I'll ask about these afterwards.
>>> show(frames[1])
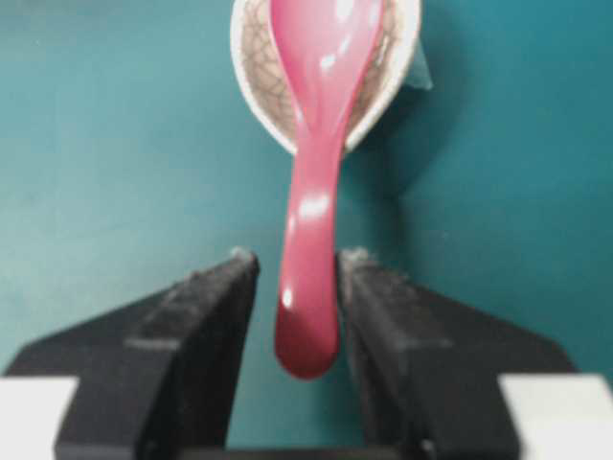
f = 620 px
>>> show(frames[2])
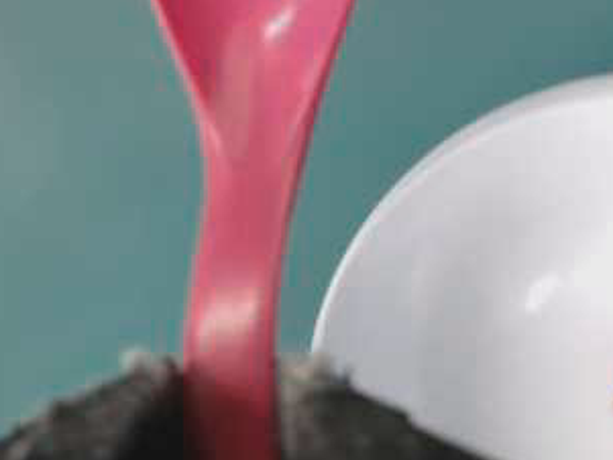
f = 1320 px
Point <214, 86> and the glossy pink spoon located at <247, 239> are 0.8 in apart.
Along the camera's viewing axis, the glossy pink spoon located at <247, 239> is 5.9 in out.
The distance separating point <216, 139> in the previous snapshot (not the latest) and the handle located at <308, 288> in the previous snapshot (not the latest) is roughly 3.7 in.
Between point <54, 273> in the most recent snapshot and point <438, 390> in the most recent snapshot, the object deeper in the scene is point <54, 273> in the most recent snapshot.
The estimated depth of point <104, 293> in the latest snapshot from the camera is 19.8 in.
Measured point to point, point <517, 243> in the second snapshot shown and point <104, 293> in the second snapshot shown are 7.3 in apart.
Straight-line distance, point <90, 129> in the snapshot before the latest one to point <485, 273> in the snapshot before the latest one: 6.2 in.
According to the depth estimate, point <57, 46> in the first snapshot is 10.3 in from the camera.
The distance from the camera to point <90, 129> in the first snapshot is 9.5 in.
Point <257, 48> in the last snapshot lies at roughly 6.4 in from the camera.
